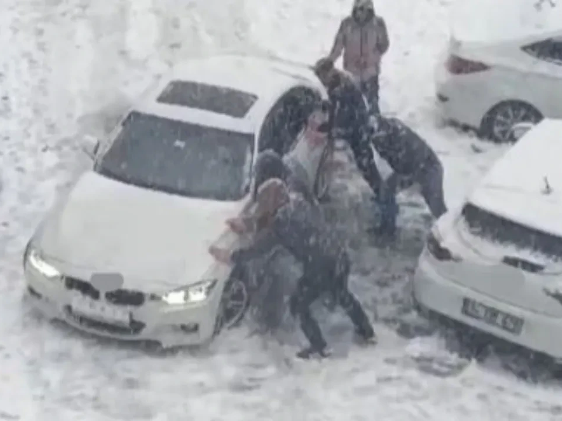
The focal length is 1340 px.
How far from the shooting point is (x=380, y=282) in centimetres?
1203

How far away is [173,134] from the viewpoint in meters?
11.6

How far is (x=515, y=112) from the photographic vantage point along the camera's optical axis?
47.7 feet

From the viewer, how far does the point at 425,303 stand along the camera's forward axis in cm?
1089

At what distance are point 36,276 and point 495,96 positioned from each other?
237 inches

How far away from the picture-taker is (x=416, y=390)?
34.8 ft

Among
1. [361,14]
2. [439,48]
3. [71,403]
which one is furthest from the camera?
[439,48]

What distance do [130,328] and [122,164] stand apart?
5.56 ft

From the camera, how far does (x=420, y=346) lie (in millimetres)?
11120

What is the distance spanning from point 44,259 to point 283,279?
6.65 feet

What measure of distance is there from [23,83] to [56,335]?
5.25m

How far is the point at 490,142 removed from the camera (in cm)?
1472

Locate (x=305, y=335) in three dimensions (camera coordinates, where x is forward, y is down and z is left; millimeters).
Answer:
(10891, 1014, -202)

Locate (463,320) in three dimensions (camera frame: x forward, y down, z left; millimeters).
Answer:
(10714, 876, -1455)

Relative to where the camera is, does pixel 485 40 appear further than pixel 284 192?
Yes

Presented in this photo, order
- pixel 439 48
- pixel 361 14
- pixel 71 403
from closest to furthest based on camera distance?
1. pixel 71 403
2. pixel 361 14
3. pixel 439 48

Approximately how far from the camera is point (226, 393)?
1034cm

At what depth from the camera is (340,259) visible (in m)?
10.5

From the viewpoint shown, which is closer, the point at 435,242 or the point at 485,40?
the point at 435,242

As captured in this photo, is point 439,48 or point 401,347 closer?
point 401,347

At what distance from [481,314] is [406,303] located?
125 centimetres

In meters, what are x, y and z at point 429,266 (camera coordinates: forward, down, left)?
(10.84, 0.45, -1.20)

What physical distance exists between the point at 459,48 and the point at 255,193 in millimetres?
4202
